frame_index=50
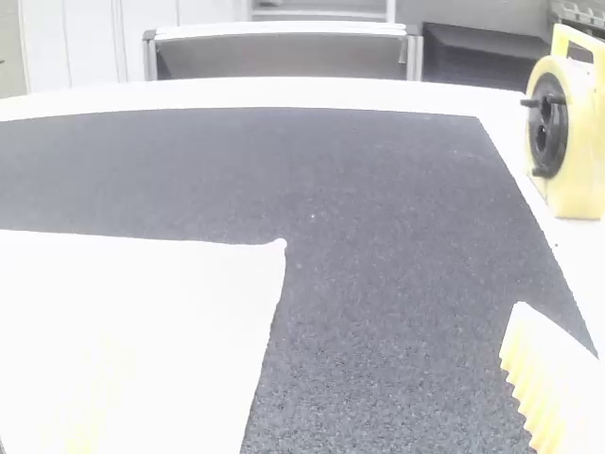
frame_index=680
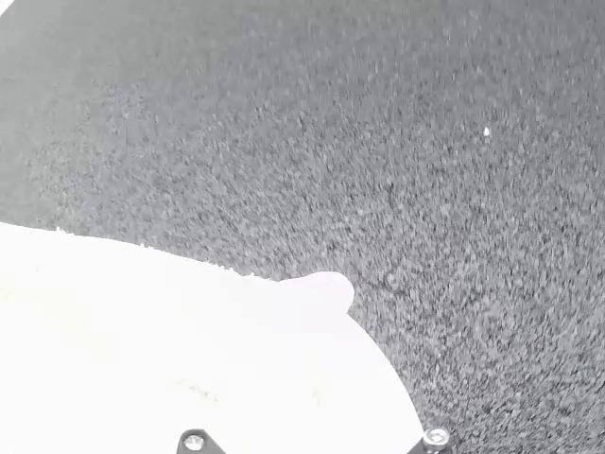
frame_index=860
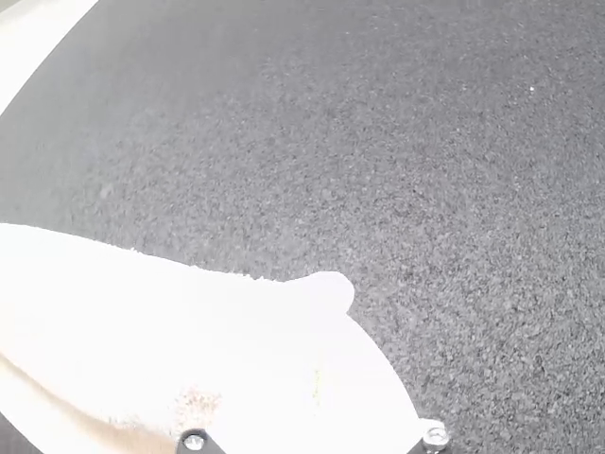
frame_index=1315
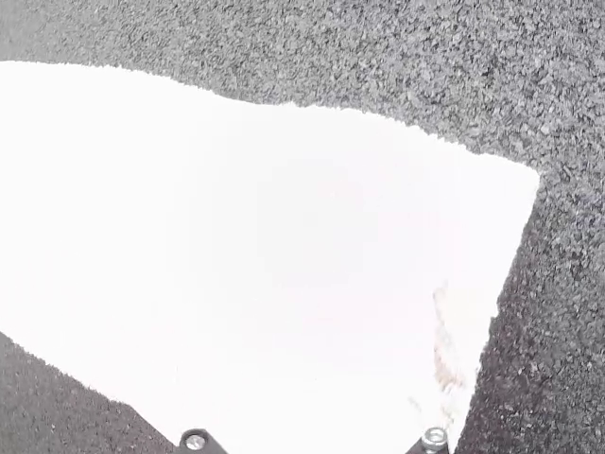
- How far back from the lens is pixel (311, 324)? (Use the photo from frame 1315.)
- 12.8 centimetres
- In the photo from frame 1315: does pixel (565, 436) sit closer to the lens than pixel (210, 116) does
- yes
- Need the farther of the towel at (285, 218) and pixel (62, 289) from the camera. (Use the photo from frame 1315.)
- pixel (62, 289)
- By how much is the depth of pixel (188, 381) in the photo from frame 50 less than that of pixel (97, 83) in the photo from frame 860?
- 21.4 centimetres
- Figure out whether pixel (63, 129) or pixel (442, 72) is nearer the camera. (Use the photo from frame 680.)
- pixel (442, 72)
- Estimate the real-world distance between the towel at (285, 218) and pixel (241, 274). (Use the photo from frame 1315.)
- 2.0 centimetres
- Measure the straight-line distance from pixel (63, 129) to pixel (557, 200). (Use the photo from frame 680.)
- 29.5 centimetres
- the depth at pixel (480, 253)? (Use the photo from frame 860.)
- 26.8 centimetres
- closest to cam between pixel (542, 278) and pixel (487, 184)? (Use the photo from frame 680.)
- pixel (542, 278)
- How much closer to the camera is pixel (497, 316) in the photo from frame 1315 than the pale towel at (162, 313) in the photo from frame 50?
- 29.4 centimetres
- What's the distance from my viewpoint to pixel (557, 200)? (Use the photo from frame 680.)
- 17.1 centimetres
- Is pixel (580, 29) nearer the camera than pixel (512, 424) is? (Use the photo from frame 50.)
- no
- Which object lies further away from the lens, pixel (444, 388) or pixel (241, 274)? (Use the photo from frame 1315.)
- pixel (241, 274)
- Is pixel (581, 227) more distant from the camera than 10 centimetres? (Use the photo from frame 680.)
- yes
